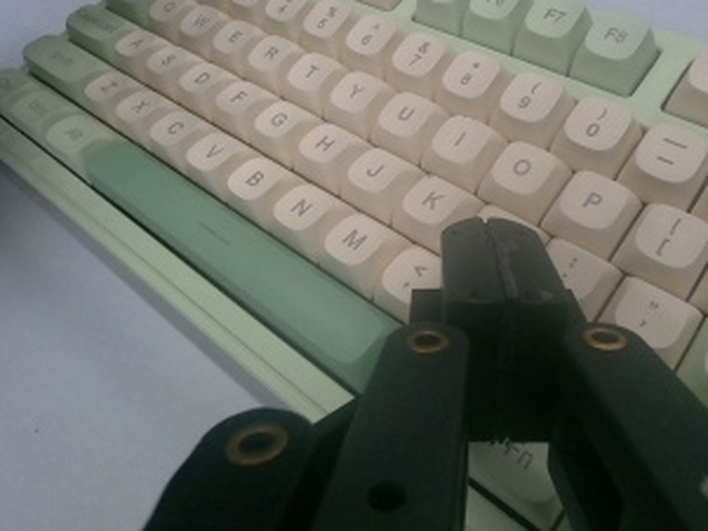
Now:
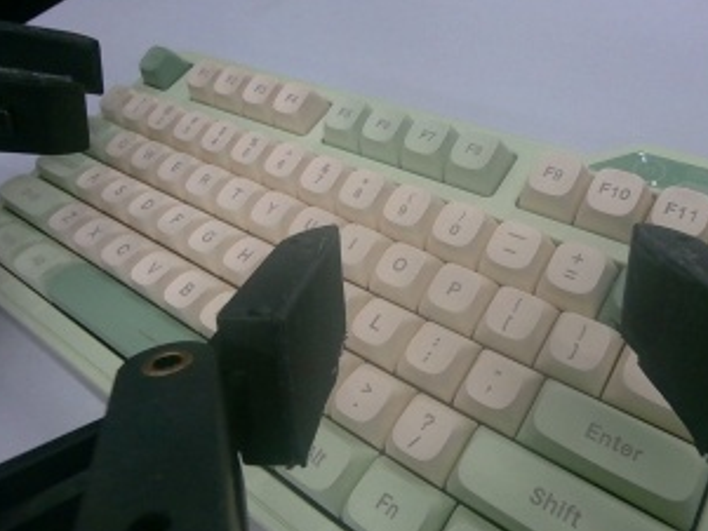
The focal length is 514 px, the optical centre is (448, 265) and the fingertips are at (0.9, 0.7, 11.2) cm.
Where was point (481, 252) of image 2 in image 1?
[625, 159]
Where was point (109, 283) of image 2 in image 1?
[156, 165]
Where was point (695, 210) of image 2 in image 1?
out of view
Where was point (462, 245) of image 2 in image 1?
[603, 149]
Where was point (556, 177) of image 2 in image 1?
out of view
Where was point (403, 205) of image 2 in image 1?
[525, 97]
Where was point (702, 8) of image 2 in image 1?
out of view
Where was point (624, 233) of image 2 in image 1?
out of view
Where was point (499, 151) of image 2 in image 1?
[647, 40]
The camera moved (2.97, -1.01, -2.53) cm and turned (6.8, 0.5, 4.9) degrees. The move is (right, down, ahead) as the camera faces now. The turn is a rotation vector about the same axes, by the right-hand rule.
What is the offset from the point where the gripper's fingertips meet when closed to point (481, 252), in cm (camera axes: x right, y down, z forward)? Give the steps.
Match in image 1: (625, 159)
Lens distortion: small
Corrected for the turn = (625, 159) rotated by (-6.8, -0.5, -4.9) degrees = (610, 207)
Shift in x = 610 - 481 = 129 px
Pixels from centre = 610 - 448 = 162 px
Depth = (focal length · move right - pixels from centre · move ahead) / shift = (514 · 2.97 - 162 · (-2.53)) / 129 = (1526.58 - (-409.86)) / 129 = 1936.44 / 129 = 15.0 cm
Right of the camera = (x - centre x) · depth / focal length = (481 - 448) · 15.0 / 514 = 1.0 cm
Down from the camera = (y - centre y) · depth / focal length = (252 - 265) · 15.0 / 514 = -0.4 cm
Offset = (right, down, depth) - fingertips = (1.0, -0.4, 15.0) - (0.9, 0.7, 11.2) = (0.1, -1.1, 3.8) cm
Would closing now pinch that exact spot? no
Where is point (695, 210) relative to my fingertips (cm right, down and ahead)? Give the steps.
Match in image 1: out of view, so can't triangulate
Depth ≈ 13.6 cm
Right of the camera = (x - centre x) · depth / focal length = (695 - 448) · 13.6 / 514 = 6.5 cm
Down from the camera = (y - centre y) · depth / focal length = (210 - 265) · 13.6 / 514 = -1.5 cm
Offset = (right, down, depth) - fingertips = (6.5, -1.5, 13.6) - (0.9, 0.7, 11.2) = (5.6, -2.2, 2.4) cm
Would closing now pinch that exact spot? no
